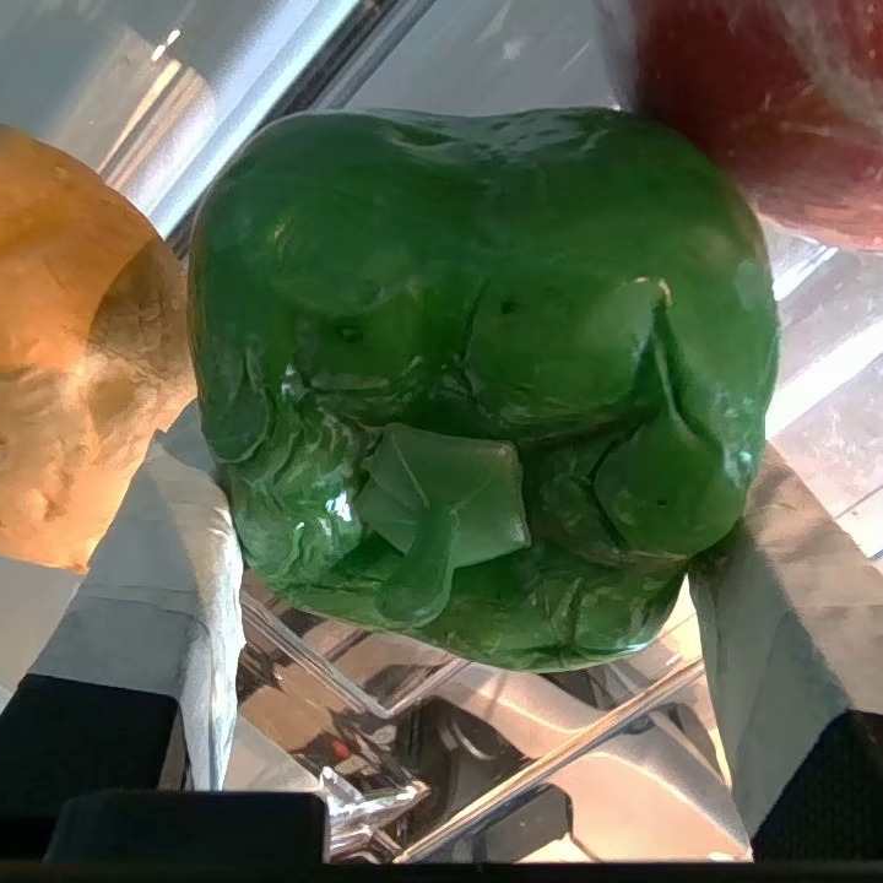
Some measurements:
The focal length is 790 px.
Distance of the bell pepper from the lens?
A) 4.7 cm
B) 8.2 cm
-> B
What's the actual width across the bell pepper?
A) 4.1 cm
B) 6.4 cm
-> B
